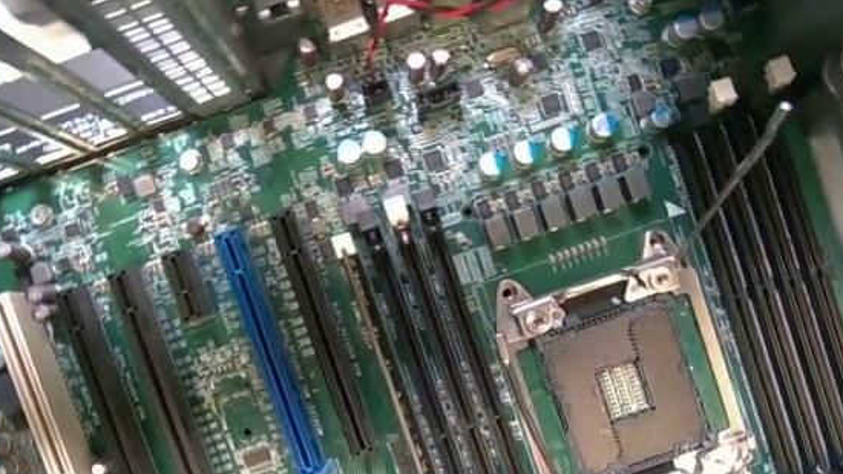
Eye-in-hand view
the square processor socket - width (cm): 4.9
